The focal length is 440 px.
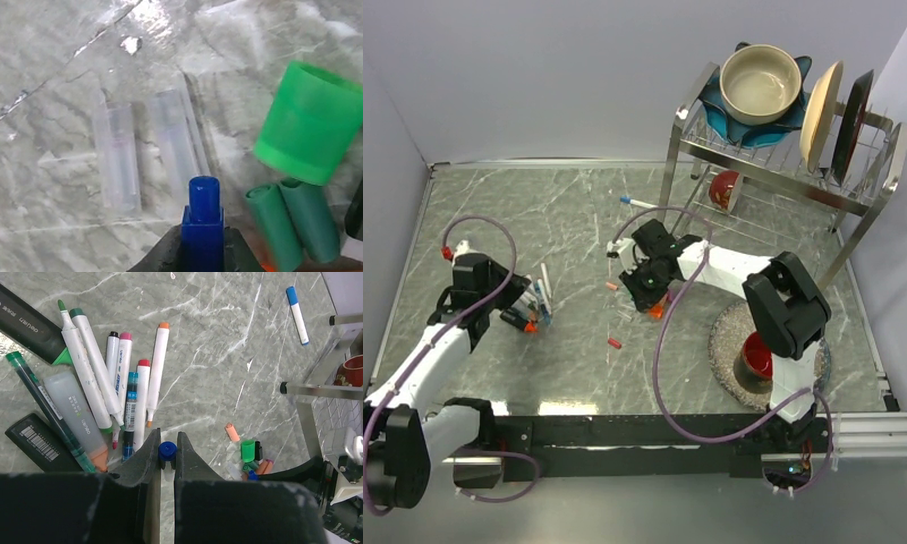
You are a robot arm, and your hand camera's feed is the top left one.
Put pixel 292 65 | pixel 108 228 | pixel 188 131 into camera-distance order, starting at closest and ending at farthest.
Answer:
1. pixel 292 65
2. pixel 188 131
3. pixel 108 228

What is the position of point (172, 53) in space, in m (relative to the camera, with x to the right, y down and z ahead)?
(-0.003, -0.026, 0.143)

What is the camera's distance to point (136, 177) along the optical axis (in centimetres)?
15.8

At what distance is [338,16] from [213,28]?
37mm

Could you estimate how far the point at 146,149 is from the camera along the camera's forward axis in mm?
156

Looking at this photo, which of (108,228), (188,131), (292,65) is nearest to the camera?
(292,65)

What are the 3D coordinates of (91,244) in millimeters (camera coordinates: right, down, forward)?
(-37, 44, 177)

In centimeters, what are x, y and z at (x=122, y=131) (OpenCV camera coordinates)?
(-2.1, -0.1, 15.6)

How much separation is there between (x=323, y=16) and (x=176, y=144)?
6.2 cm

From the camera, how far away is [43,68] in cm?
15.8

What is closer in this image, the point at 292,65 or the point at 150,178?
the point at 292,65

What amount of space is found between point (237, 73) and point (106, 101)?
1.84 inches

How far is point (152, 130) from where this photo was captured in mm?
154

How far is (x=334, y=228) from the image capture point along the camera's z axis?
0.139 m

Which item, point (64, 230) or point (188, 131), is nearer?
point (188, 131)

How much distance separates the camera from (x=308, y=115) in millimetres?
123

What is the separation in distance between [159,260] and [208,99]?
0.191 feet

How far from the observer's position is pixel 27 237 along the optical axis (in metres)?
0.185

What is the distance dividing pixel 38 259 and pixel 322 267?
0.390 feet

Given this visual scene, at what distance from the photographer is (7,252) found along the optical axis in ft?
0.628

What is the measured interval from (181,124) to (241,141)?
0.021 metres

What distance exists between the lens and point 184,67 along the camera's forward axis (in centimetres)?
14.4

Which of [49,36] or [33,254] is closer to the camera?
[49,36]
